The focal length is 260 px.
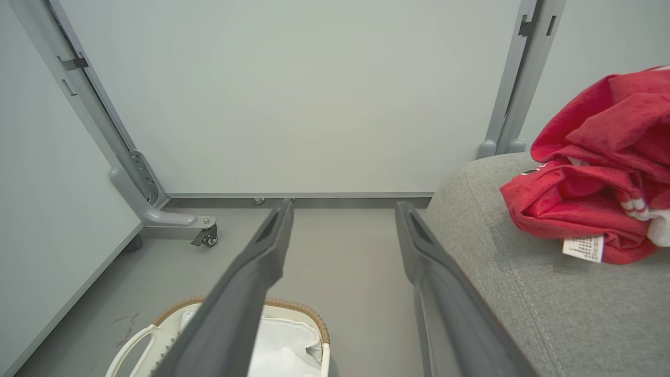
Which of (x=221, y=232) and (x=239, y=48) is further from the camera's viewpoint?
(x=221, y=232)

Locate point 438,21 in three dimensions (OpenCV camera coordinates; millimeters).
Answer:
(204, -326, 490)

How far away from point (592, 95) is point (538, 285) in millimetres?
176

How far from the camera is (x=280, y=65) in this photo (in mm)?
563

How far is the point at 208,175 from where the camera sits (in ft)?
2.50

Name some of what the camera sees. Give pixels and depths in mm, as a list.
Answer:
- clothing (596, 177): 187 mm
- seat (523, 294): 217 mm

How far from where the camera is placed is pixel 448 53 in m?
0.52

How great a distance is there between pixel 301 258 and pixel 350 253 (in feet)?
0.42

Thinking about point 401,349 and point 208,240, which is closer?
point 401,349

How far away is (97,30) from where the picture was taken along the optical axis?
0.54m

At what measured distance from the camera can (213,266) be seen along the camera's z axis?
674mm

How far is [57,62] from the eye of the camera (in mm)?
493

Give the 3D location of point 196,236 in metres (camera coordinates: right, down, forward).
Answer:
(-0.379, 0.135, 0.698)

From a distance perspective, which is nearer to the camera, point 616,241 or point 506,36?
point 616,241

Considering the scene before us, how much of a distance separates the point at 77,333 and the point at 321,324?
60.5 cm

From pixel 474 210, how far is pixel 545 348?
6.21 inches

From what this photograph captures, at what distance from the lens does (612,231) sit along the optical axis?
18.9 centimetres

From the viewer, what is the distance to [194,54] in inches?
22.14
